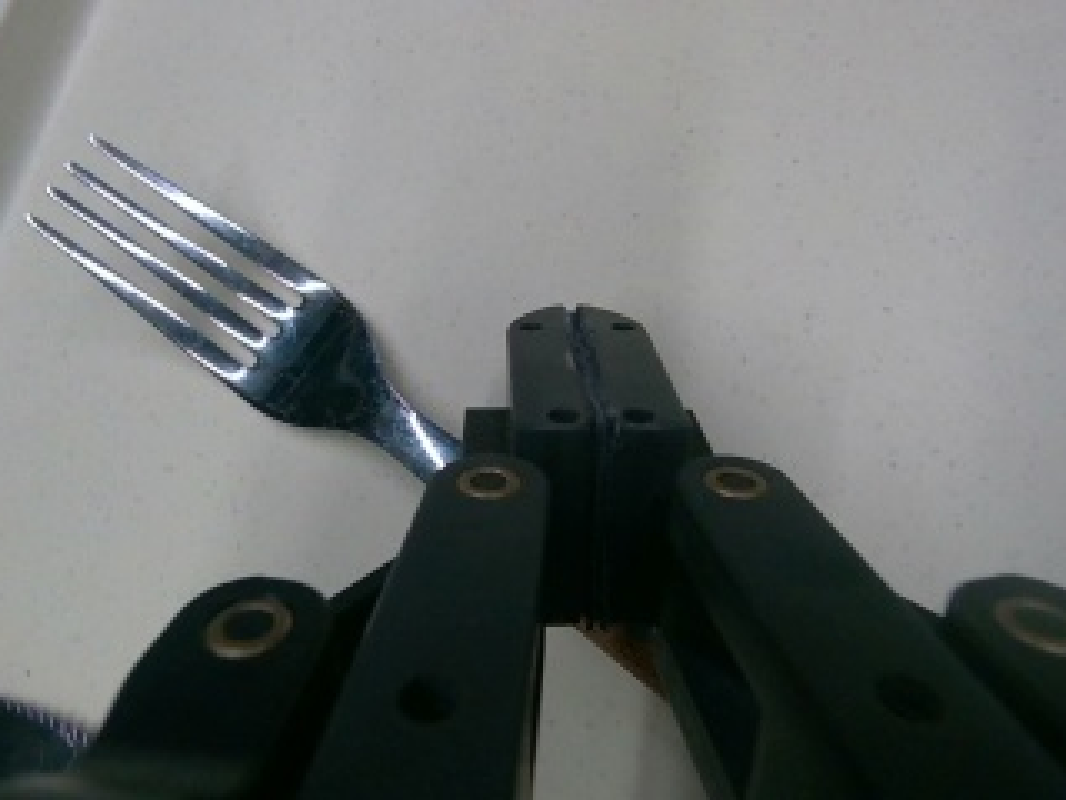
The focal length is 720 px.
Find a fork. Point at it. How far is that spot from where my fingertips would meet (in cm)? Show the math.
Where the fingertips would meet: pixel (589, 441), depth ~ 11.2 cm
Fork: pixel (304, 375), depth ~ 11.8 cm
Ahead = object depth - fingertip depth = 11.8 - 11.2 = 0.6 cm
Right of the fingertips ~ -4.6 cm
Down from the fingertips ~ -1.0 cm
Straight-line distance = sqrt(ahead**2 + right**2 + down**2) = sqrt(0.6**2 + (-4.6)**2 + (-1.0)**2) = 4.7 cm
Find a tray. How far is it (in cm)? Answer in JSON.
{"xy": [887, 198], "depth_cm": 10.6}
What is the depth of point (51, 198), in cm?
14.0
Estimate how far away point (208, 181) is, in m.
0.133
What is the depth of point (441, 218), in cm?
12.0
